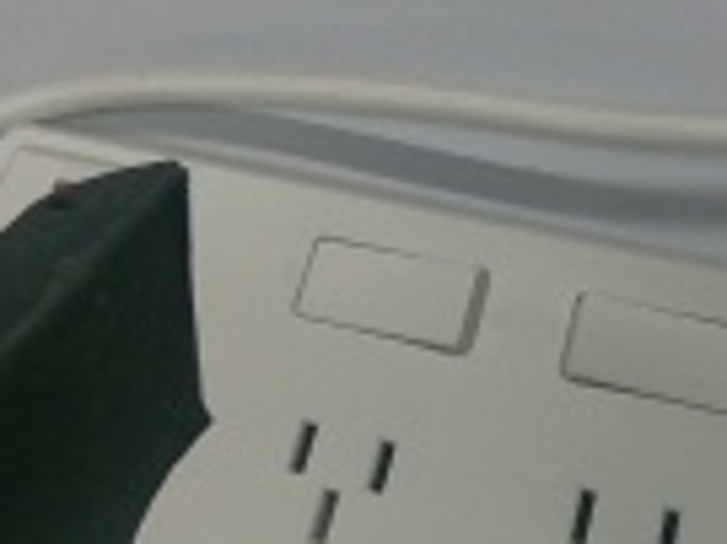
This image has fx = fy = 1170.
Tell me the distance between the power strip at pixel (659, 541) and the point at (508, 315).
About 41 millimetres.
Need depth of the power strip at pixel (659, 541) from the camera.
About 170 millimetres.
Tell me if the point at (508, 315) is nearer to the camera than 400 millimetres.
Yes.
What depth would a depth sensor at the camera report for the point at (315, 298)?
About 192 millimetres.
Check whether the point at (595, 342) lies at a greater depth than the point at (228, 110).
No.
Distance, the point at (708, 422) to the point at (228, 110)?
About 113 millimetres.
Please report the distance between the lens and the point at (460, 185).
About 220 millimetres.
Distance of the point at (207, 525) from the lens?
About 185 millimetres.
